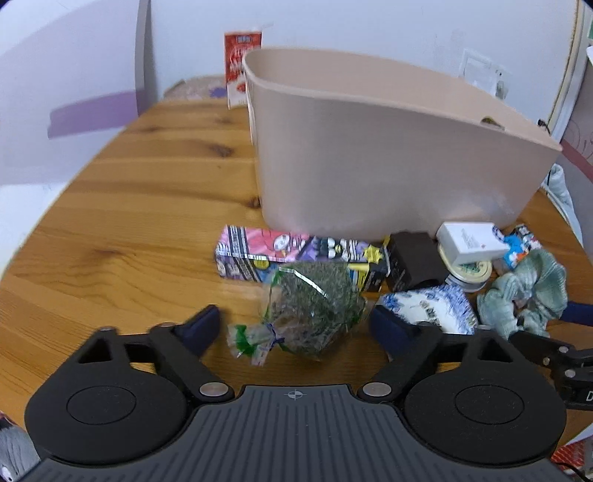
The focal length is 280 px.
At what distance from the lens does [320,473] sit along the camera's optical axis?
36mm

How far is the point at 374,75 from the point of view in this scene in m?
0.28

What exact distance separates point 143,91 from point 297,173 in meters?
0.64

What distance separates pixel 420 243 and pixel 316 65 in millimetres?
226

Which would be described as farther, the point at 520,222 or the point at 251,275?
the point at 520,222

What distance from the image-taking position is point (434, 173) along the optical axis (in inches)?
5.99

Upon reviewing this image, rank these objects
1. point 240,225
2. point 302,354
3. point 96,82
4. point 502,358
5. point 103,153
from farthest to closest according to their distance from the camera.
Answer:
point 96,82 > point 103,153 > point 240,225 > point 302,354 > point 502,358

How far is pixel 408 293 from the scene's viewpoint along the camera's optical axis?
0.16 metres

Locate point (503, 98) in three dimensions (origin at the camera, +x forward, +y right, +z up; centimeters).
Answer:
(53.4, 58.0, 40.5)

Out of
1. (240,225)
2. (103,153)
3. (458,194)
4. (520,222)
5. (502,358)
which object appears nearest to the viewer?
(502,358)

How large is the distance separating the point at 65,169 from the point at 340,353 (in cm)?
92.9

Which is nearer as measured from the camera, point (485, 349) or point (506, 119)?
point (485, 349)

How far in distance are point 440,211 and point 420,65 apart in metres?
0.57

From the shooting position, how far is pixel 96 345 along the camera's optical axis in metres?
0.07

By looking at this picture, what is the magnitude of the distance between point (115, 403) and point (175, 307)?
12.5 centimetres

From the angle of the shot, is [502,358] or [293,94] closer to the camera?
[502,358]

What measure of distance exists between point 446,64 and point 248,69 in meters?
0.65

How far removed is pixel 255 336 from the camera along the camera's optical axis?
0.12 meters

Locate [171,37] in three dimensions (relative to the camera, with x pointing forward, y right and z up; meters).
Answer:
(0.489, -0.310, 0.508)

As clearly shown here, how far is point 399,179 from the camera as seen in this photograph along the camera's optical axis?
154 mm

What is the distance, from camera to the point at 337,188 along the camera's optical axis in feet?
0.51

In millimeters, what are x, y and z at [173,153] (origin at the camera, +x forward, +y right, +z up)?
(300, -150, 109)

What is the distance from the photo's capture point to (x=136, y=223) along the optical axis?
0.22 m
